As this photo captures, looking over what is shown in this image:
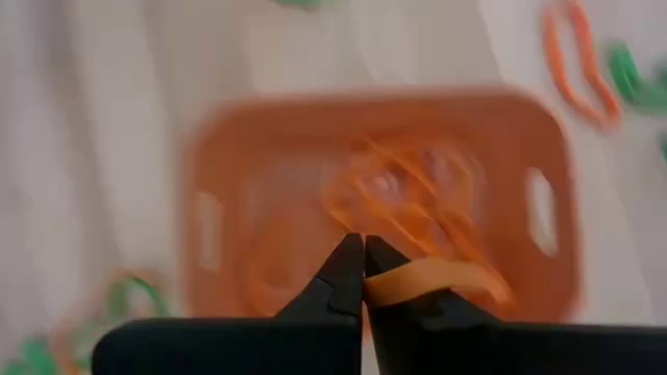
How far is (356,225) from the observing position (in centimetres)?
18.2

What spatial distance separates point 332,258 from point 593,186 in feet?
0.60

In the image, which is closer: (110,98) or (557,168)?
(557,168)

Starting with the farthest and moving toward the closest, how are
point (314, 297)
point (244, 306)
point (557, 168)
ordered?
1. point (244, 306)
2. point (557, 168)
3. point (314, 297)

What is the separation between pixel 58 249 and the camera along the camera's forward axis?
18.8cm

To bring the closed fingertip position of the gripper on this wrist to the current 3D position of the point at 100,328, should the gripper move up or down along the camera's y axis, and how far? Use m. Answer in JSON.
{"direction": "down", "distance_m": 0.058}

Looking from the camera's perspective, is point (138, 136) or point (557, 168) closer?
point (557, 168)

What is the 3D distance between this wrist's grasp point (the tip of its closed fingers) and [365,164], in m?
0.08

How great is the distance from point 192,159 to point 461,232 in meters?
0.15

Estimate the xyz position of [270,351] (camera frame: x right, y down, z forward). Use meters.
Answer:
(-0.007, 0.017, 0.035)

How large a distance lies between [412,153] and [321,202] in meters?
0.06

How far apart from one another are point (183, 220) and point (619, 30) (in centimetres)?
27.7

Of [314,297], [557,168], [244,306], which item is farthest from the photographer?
[244,306]

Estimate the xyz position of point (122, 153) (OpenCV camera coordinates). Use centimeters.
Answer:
(-12.2, -2.0, 19.2)

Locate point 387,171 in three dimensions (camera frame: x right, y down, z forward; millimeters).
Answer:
(29, -10, 185)

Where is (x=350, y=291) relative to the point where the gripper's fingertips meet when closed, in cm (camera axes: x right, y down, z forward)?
(-0.7, 0.2, -4.1)

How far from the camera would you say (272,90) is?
0.20 metres

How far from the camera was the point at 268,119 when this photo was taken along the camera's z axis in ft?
0.62

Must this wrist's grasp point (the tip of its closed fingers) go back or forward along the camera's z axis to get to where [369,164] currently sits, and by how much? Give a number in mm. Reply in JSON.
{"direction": "forward", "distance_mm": 77}

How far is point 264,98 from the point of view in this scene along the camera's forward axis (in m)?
0.20

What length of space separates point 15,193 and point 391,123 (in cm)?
21.6

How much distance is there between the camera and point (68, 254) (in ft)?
0.62

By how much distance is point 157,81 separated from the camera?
196 mm

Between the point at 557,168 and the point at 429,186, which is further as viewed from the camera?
the point at 429,186

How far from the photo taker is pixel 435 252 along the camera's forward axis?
0.18 meters

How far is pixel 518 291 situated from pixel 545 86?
12.0 cm

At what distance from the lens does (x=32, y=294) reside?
0.610ft
